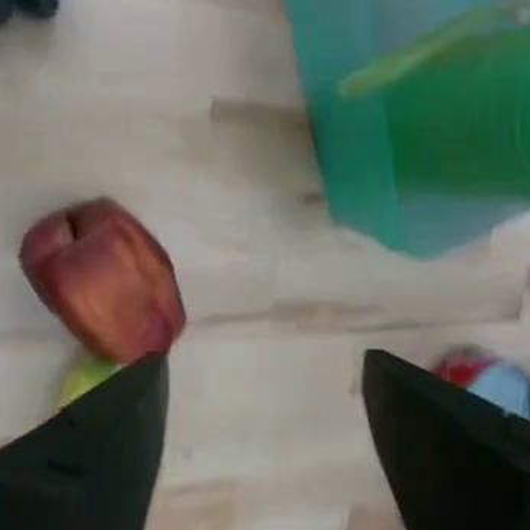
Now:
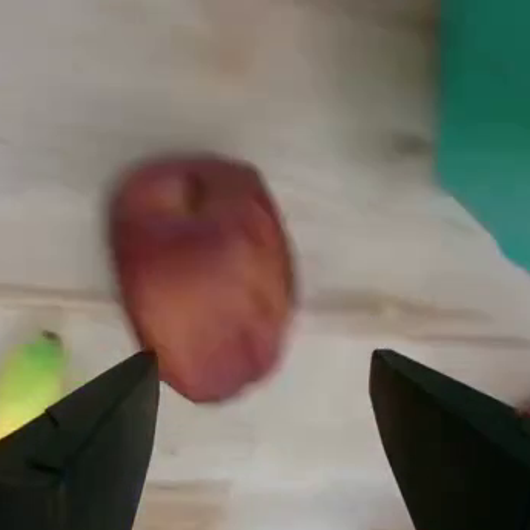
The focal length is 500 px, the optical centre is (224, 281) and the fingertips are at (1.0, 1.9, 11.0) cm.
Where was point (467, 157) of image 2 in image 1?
[347, 195]
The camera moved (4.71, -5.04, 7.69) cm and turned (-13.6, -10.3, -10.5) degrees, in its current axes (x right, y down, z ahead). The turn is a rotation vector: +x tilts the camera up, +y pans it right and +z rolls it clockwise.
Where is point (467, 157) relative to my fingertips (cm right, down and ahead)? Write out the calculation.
Same point in image 1: (347, 195)
Lens distortion: small
Corrected for the turn = (347, 195) rotated by (13.6, 10.3, 10.5) degrees = (488, 92)
Shift in y = 92 − 157 = -65 px
Pixels from centre = 92 − 281 = -189 px
Depth = (focal length × move down − pixels from centre × move ahead) ÷ shift = (500 × (-5.04) − (-189) × 7.69) ÷ (-65) = (-2520 − (-1453.41)) ÷ (-65) = -1066.59 ÷ (-65) = 16.4 cm
Right of the camera = (x − centre x) × depth ÷ focal length = (467 − 224) × 16.4 ÷ 500 = 8.0 cm
Down from the camera = (y − centre y) × depth ÷ focal length = (157 − 281) × 16.4 ÷ 500 = -4.1 cm
Offset = (right, down, depth) − fingertips = (8.0, -4.1, 16.4) − (1.0, 1.9, 11.0) = (7.0, -6.0, 5.4) cm
Between the fingers? no
